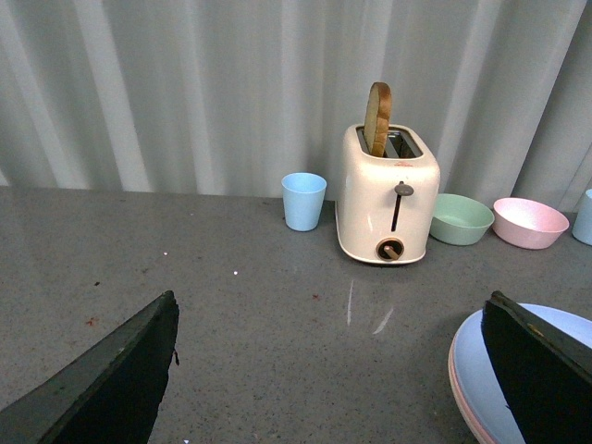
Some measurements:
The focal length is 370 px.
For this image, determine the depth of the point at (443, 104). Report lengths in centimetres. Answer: 65.6 cm.
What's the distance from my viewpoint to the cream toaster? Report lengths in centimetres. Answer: 50.3 cm.
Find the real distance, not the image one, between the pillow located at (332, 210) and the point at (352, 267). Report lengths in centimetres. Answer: There isn't a pillow in this view.
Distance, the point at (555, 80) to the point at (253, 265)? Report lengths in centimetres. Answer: 59.2 cm.
